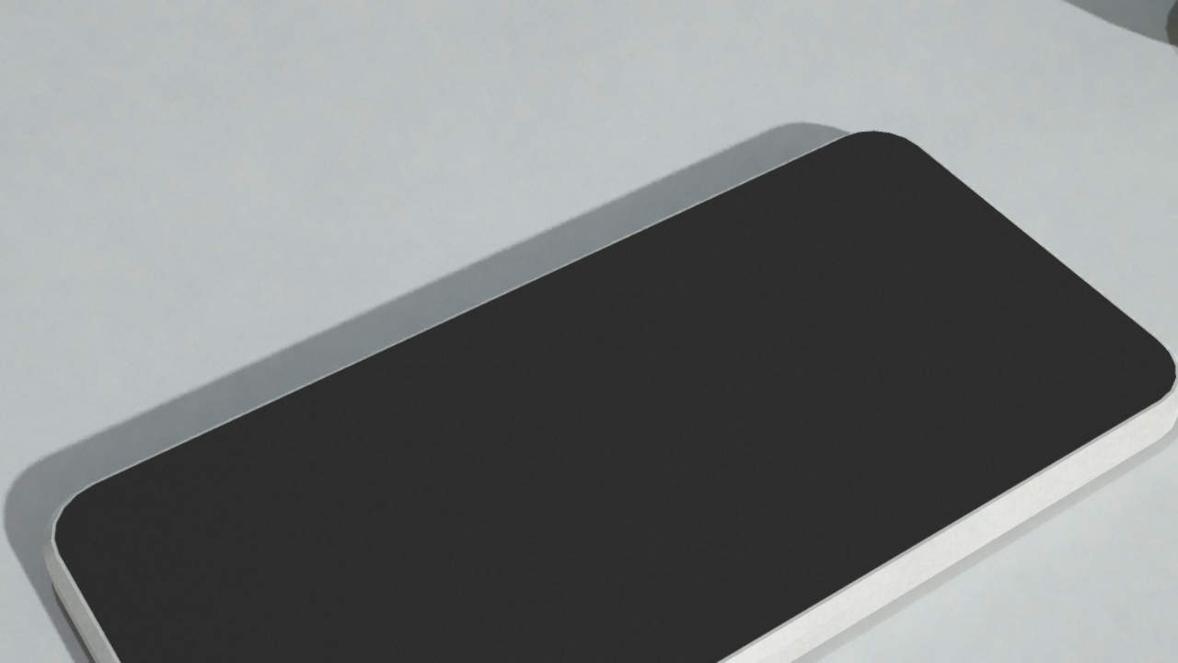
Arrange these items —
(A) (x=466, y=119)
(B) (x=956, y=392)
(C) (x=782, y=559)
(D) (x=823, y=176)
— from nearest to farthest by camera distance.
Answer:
(C) (x=782, y=559) < (B) (x=956, y=392) < (D) (x=823, y=176) < (A) (x=466, y=119)

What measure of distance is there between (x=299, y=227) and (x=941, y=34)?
0.402ft

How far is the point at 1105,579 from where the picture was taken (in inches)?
9.19

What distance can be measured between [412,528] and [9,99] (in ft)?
0.42

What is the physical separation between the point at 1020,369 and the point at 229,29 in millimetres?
157

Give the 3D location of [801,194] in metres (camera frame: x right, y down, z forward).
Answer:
(0.033, -0.022, 0.275)

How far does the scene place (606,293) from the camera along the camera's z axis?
10.21 inches

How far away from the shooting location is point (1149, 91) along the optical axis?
306 mm

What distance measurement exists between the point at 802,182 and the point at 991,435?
5.7 centimetres

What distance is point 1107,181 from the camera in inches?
11.39

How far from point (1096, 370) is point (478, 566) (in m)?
0.09

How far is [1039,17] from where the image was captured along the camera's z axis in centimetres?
32.1

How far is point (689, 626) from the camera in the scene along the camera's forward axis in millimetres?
218

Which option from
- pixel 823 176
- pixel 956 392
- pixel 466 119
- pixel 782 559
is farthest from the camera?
pixel 466 119

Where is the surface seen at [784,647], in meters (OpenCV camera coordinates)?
(0.025, 0.040, 0.219)

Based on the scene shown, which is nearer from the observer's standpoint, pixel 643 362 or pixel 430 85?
pixel 643 362

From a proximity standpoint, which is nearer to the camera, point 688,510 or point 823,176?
point 688,510

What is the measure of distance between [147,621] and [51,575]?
0.02 metres

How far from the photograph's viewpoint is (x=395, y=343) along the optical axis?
25.2 centimetres

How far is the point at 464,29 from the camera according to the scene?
31.8 cm

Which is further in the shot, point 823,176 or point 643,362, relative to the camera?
point 823,176

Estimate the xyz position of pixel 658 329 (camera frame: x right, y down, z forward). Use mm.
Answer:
(10, 0, 254)

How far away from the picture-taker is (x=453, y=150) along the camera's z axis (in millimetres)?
295
